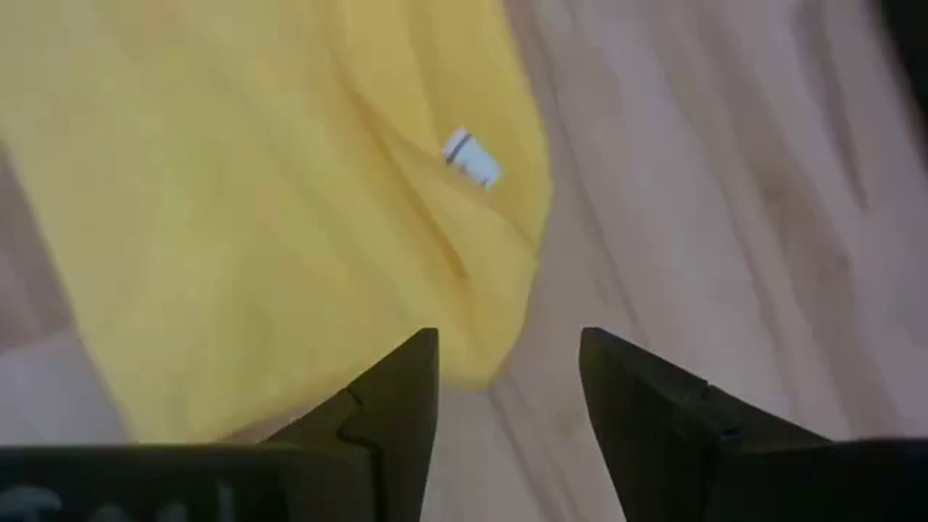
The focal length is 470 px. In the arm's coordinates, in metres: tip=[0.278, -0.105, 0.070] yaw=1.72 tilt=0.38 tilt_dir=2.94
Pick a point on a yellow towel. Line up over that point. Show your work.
Yellow towel: at (271, 234)
Going straight down, the gripper lands at: (463, 308)
Gap right in the image: about -0.074 m
Gap up in the image: about 0.029 m
Image right, in the arm's axes = (cos(yaw), sin(yaw)) = (cos(1.72), sin(1.72)) = (-0.149, 0.989)
Image up, in the arm's axes = (-sin(yaw), cos(yaw)) = (-0.989, -0.149)
Move = gap right * image right + gap up * image up = -0.074 * (-0.149, 0.989) + 0.029 * (-0.989, -0.149) = (-0.018, -0.078) m
New position = tip + move = (0.278, -0.105) + (-0.018, -0.078) = (0.260, -0.183) m
Length of the move = sqrt((-0.018)^2 + (-0.078)^2) = 0.080 m
Already lined up (within 0.02 m)? 0.080 >= 0.02, so no
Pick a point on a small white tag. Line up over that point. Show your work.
Small white tag: at (466, 154)
Going straight down, the gripper lands at: (463, 308)
Gap right in the image: about 0.001 m
Gap up in the image: about 0.063 m
Image right, in the arm's axes = (cos(yaw), sin(yaw)) = (cos(1.72), sin(1.72)) = (-0.149, 0.989)
Image up, in the arm's axes = (-sin(yaw), cos(yaw)) = (-0.989, -0.149)
Move = gap right * image right + gap up * image up = 0.001 * (-0.149, 0.989) + 0.063 * (-0.989, -0.149) = (-0.062, -0.008) m
New position = tip + move = (0.278, -0.105) + (-0.062, -0.008) = (0.216, -0.113) m
Length of the move = sqrt((-0.062)^2 + (-0.008)^2) = 0.063 m
Already lined up (within 0.02 m)? 0.063 >= 0.02, so no
